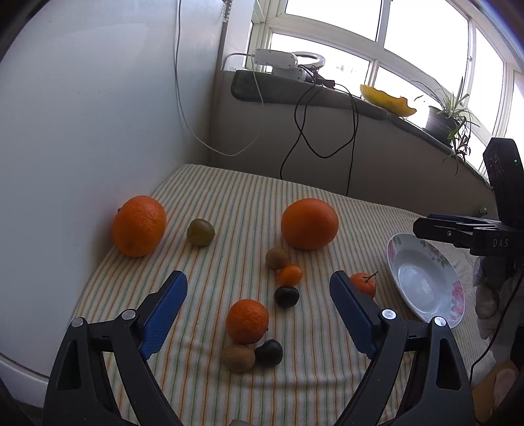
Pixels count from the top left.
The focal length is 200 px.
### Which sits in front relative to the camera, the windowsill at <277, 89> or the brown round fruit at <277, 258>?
brown round fruit

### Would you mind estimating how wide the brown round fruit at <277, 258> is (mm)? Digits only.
25

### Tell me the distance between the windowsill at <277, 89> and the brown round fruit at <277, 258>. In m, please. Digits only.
0.41

